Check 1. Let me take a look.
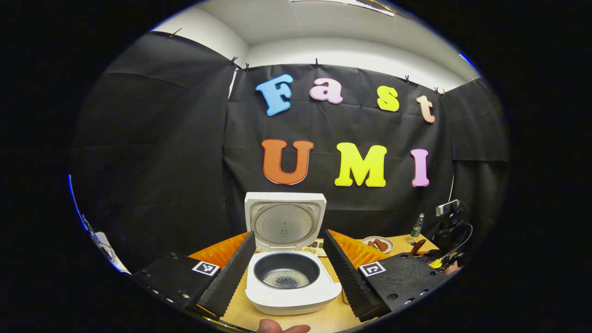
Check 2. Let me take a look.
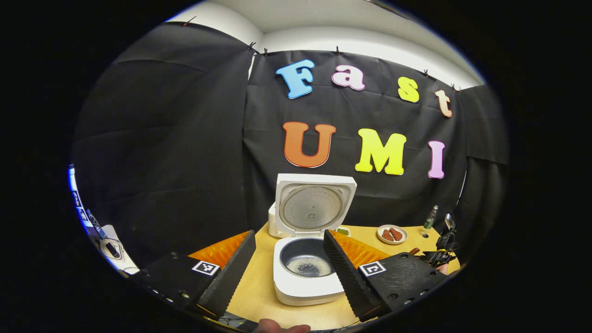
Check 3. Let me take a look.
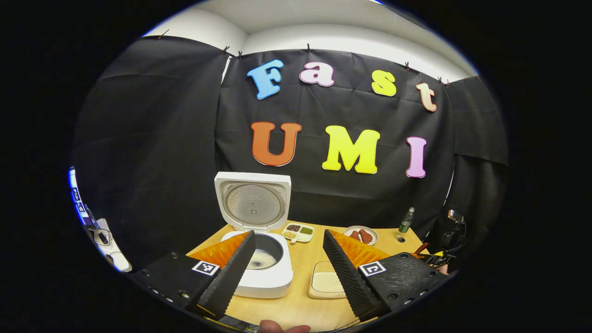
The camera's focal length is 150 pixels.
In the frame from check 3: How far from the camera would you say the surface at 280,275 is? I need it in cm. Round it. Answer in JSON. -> {"estimate_cm": 28}
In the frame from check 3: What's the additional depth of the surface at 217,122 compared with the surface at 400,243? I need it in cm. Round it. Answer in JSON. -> {"estimate_cm": 34}
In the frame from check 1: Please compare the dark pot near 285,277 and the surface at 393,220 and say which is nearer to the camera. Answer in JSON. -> {"estimate": "dark pot near 285,277"}
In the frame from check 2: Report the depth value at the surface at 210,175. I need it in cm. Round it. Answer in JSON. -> {"estimate_cm": 67}
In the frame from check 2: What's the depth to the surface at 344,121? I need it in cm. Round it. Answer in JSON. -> {"estimate_cm": 80}
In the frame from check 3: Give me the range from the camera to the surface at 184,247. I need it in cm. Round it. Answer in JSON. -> {"estimate_cm": 61}
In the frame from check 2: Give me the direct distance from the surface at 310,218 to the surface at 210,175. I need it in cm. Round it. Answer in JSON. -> {"estimate_cm": 56}
